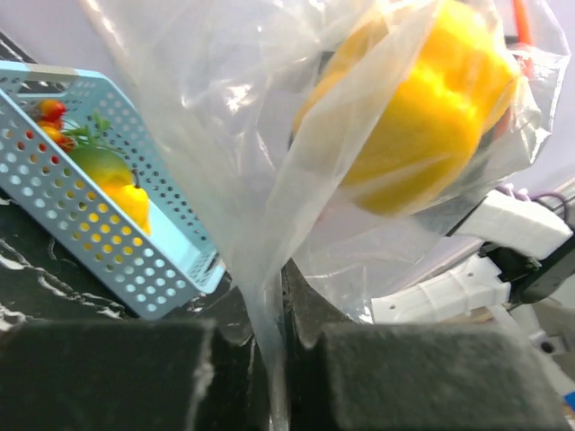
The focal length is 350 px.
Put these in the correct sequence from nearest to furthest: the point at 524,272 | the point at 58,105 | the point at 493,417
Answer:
1. the point at 493,417
2. the point at 58,105
3. the point at 524,272

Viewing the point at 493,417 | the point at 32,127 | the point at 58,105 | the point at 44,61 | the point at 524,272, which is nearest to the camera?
the point at 493,417

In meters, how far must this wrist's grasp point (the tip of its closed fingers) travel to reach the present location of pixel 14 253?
0.28

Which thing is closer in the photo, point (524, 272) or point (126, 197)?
point (126, 197)

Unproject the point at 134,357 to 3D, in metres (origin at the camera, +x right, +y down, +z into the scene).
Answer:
(-0.013, 0.013, 0.031)

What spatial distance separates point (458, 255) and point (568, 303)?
0.724 feet

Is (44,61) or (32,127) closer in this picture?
(32,127)

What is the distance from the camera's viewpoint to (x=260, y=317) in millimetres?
84

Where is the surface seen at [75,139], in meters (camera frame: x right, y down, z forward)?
(-0.242, -0.092, 0.411)

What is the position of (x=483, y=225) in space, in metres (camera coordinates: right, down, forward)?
(0.223, 0.009, 0.385)

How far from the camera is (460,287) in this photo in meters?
0.49

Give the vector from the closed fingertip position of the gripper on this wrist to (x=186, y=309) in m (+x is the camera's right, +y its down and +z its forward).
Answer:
(-0.118, 0.097, 0.294)

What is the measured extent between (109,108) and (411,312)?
513 mm

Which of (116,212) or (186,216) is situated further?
(186,216)

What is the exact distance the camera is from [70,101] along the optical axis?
0.46 meters

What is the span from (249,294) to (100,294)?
313 millimetres

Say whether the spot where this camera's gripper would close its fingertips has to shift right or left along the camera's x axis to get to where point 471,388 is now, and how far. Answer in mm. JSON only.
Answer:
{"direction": "right", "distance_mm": 18}

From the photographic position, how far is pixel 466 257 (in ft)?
2.65

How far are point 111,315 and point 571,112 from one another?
86.0 cm

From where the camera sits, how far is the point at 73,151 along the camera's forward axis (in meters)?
0.37

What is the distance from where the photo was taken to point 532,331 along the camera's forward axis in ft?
2.54

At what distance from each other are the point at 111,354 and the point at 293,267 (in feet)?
0.31

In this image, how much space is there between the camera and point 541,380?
0.03 metres

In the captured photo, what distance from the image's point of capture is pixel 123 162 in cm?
39.2

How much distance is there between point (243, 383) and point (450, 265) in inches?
33.92

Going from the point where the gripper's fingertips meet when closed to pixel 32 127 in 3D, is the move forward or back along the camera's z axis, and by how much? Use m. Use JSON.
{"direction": "forward", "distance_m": 0.155}

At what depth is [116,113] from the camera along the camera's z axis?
1.611ft
